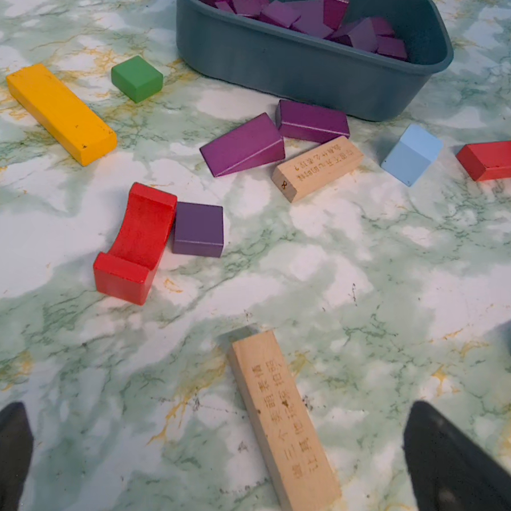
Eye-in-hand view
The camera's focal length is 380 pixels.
If the arm drove the camera straight at either of the green block at (136, 77) or the red block at (125, 267) at the same speed, which would leave more time to stop before impact? Answer: The green block
If a torch held at the camera lights two identical objects, which ends up lit more strongly, the red block at (125, 267) or the green block at (136, 77)? Answer: The red block
If a scanner moves across this frame right to left, which of the green block at (136, 77) or the purple bar at (250, 146) gets scanned earlier? Answer: The purple bar
